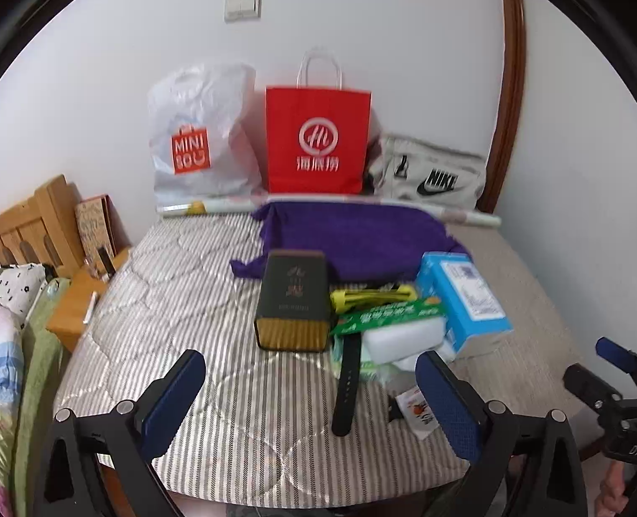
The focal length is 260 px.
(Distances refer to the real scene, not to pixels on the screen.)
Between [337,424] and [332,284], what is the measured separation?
0.690 feet

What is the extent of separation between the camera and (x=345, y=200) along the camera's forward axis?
1.775 feet

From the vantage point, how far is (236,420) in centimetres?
21.3

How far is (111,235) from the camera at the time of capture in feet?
2.130

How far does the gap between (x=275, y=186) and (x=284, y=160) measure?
0.070m

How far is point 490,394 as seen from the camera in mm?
242

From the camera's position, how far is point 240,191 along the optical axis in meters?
0.537

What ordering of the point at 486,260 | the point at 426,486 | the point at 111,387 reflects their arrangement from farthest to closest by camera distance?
the point at 486,260 > the point at 111,387 > the point at 426,486

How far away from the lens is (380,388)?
256mm

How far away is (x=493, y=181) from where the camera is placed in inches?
27.75

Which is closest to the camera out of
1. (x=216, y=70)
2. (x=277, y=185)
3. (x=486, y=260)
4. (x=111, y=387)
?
(x=111, y=387)

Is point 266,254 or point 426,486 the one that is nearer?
point 426,486

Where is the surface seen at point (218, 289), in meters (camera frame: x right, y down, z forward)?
(-0.149, 0.044, 0.362)

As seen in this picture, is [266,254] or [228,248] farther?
[228,248]

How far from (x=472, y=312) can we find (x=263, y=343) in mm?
258

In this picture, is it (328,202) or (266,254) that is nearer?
(266,254)

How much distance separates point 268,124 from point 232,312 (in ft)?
1.324

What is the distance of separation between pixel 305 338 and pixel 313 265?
9.3 centimetres

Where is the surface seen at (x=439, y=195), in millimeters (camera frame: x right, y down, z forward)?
(304, -163, 582)

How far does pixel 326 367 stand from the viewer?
0.275 meters

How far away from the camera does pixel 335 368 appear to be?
27.4cm

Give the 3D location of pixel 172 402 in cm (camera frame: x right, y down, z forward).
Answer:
(-5.2, 5.0, 6.9)

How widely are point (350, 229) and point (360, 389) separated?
323 mm
